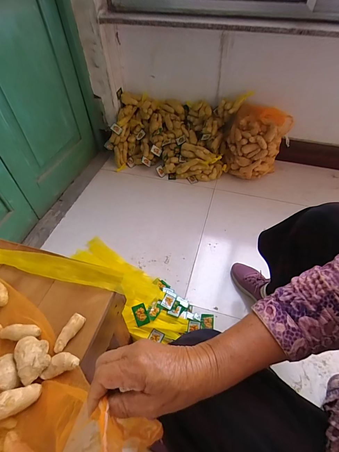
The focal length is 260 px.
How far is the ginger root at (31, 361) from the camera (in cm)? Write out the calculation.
Endpoints: (27, 336), (27, 385)
Physical size ≈ 7.4 cm
Size in pixels = 385 - 336 = 49 px
Depth = focal length × physical size / size in pixels = 260 × 7.4 / 49 = 39.3 cm
